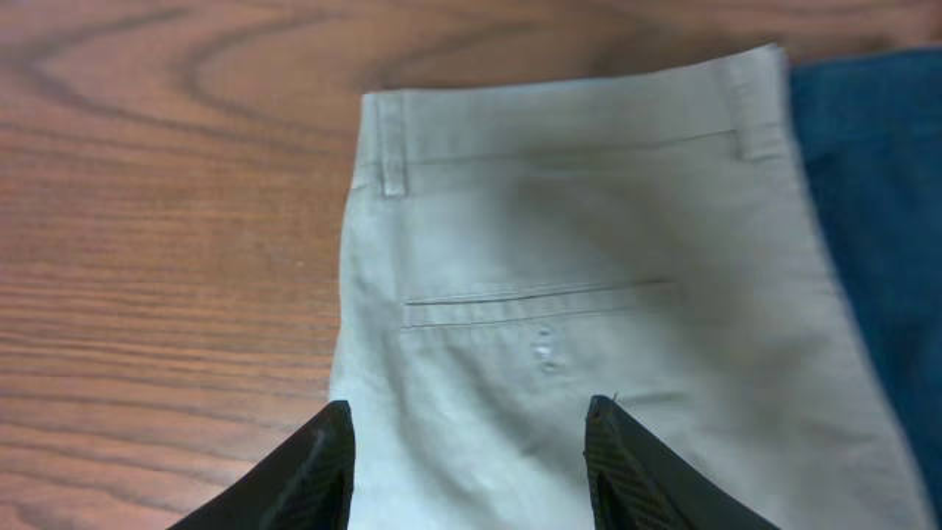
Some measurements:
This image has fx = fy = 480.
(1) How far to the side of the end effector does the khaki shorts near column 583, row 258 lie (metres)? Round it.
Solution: right by 0.06 metres
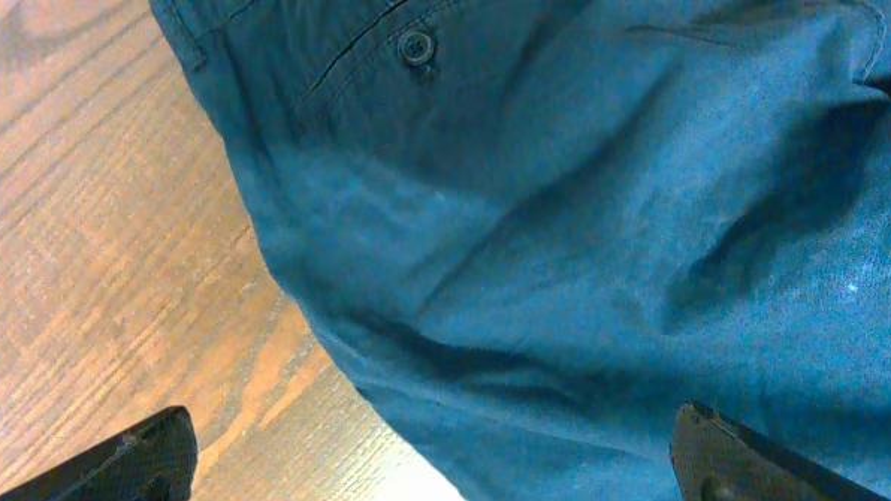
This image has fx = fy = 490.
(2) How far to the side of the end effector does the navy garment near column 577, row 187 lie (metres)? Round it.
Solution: right by 0.06 metres
